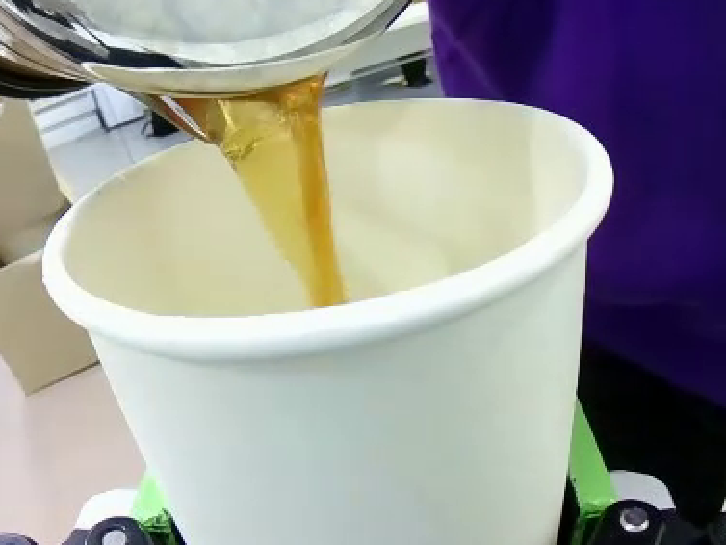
Measured from the camera, the spot at pixel <27, 438> is 15.6 inches away.
In this image, the depth of the spot at pixel <0, 418> is roughly 16.5 inches.
From the spot at pixel <64, 382> to the spot at pixel <27, 438> it is 2.4 inches.
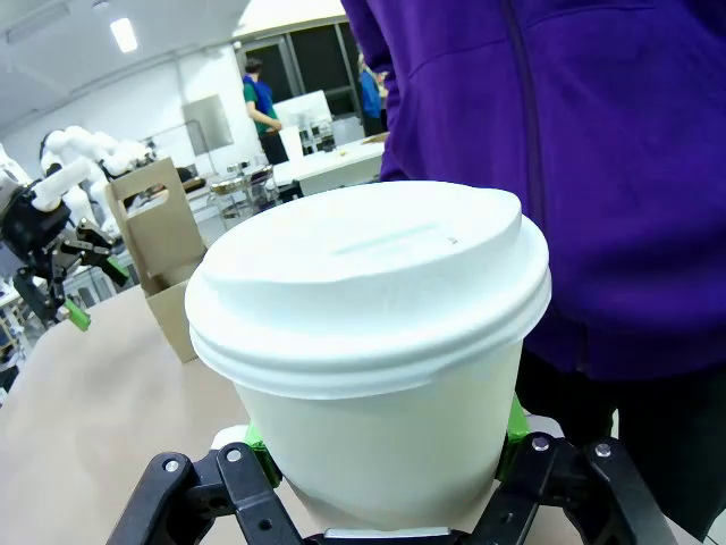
Measured from the camera, the spot at pixel <307, 159> is 74.2 inches away.
In this image, the depth of the spot at pixel <442, 481> is roughly 3.4 inches.
From the spot at pixel <351, 455> to the spot at pixel <226, 105> it is 250.7 inches.
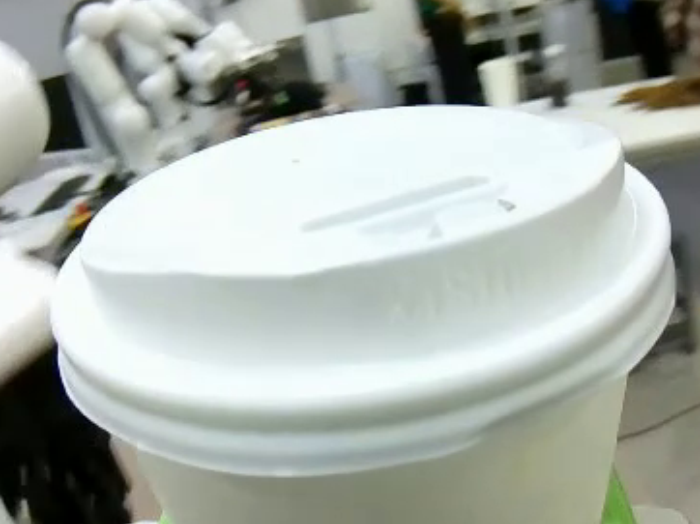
Measured from the camera, the spot at pixel <258, 72> is 86.7 inches away.
In this image, the depth of the spot at pixel <321, 49> is roughly 236.2 inches.
From the spot at pixel <200, 14> to the spot at pixel <308, 26> it is 37.8 inches.
